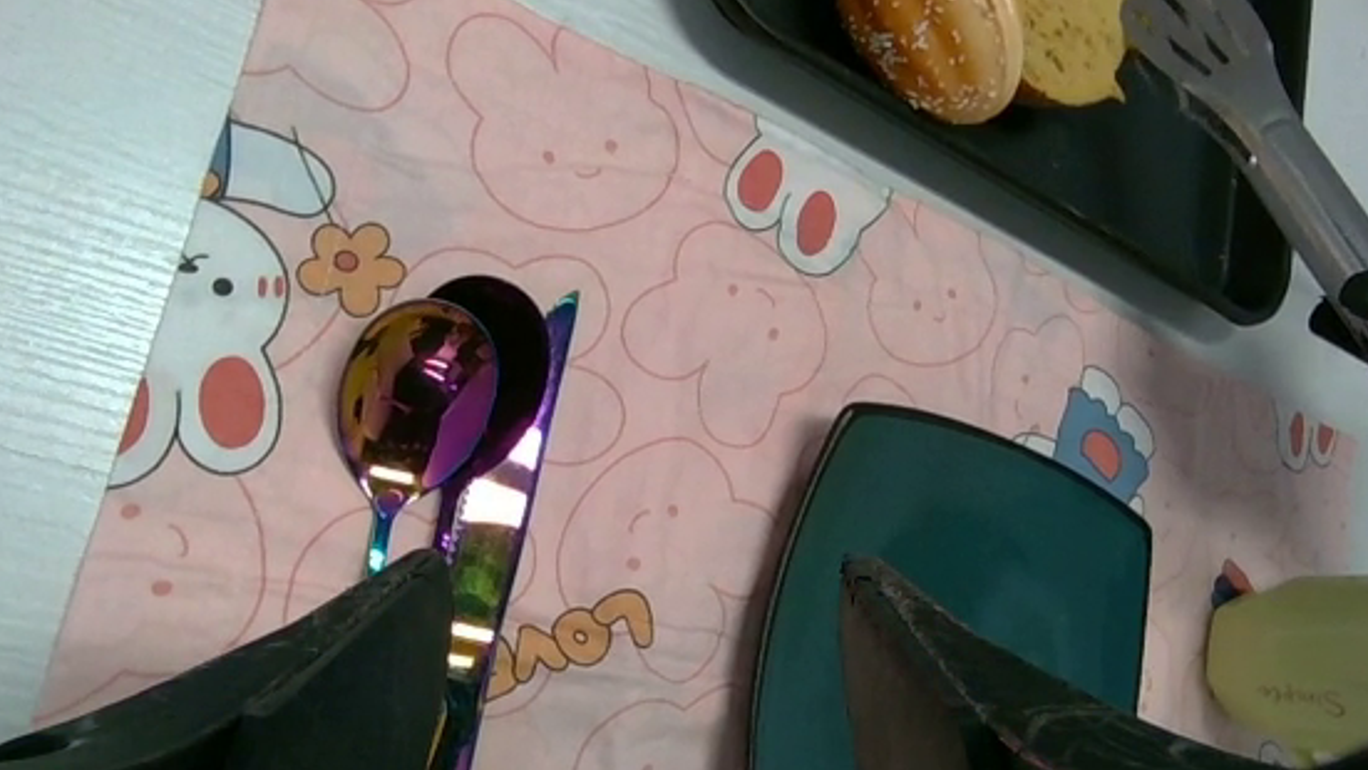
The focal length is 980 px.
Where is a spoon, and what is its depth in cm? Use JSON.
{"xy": [410, 388], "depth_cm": 23.4}
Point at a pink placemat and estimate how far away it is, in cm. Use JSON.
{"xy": [671, 334], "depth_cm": 30.7}
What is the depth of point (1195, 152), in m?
0.468
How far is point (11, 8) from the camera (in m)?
0.223
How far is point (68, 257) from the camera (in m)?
0.226
